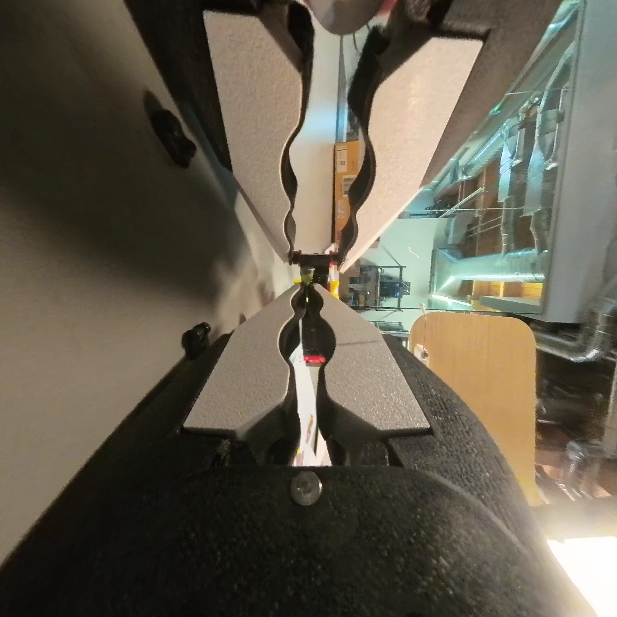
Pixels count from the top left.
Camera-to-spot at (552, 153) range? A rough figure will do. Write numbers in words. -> Two thousand eight hundred thirty millimetres
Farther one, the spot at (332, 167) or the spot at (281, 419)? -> The spot at (332, 167)
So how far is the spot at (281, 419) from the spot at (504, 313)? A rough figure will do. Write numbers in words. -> Four thousand sixty-eight millimetres
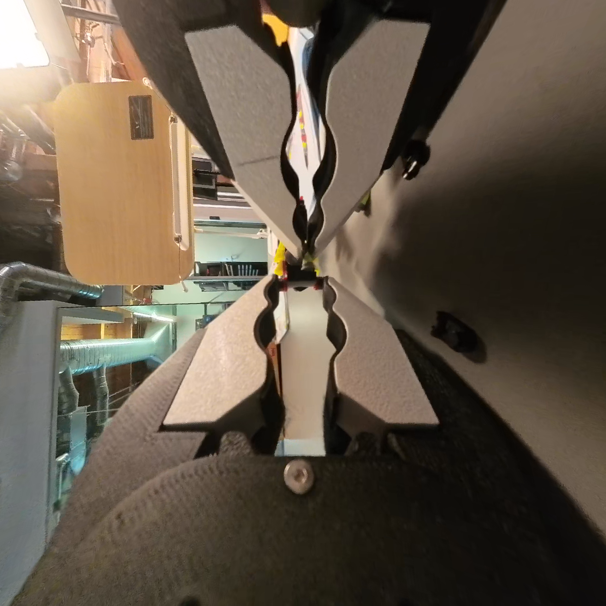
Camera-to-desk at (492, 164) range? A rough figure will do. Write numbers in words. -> Sixty-nine millimetres
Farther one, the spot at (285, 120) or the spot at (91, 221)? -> The spot at (91, 221)
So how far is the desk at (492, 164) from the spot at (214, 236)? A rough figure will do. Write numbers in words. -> Four thousand six hundred sixty-one millimetres
